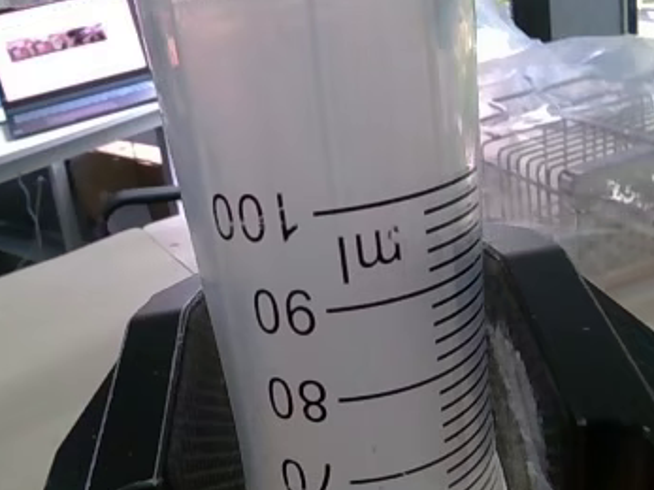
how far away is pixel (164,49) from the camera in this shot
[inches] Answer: 2.9 in
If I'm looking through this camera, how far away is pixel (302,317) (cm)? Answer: 7.4 cm
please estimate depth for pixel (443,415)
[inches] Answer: 3.2 in
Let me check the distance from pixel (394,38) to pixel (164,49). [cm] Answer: 2.2 cm
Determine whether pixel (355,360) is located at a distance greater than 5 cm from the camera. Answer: yep
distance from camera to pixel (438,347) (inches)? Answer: 3.0 in
